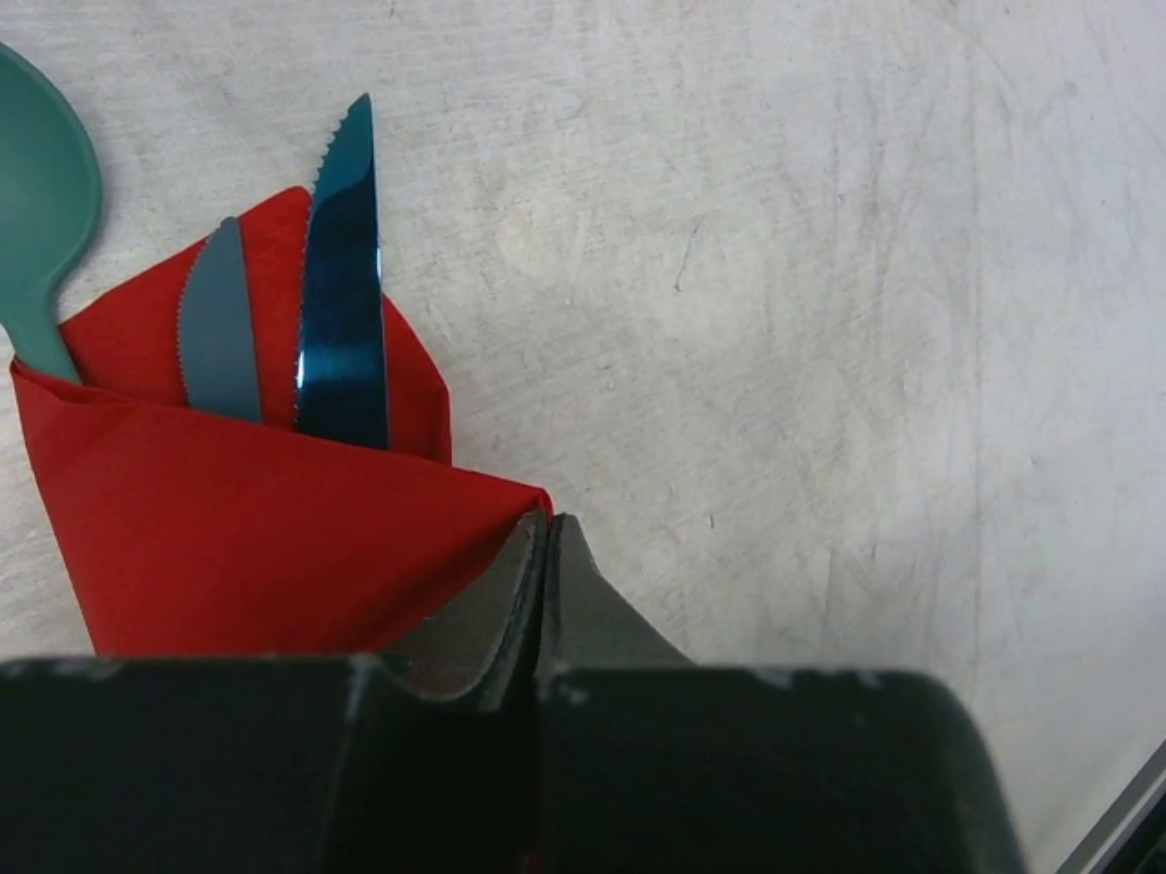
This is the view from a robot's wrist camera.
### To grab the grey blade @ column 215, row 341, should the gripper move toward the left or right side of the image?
left

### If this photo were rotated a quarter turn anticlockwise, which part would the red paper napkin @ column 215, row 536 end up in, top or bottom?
bottom

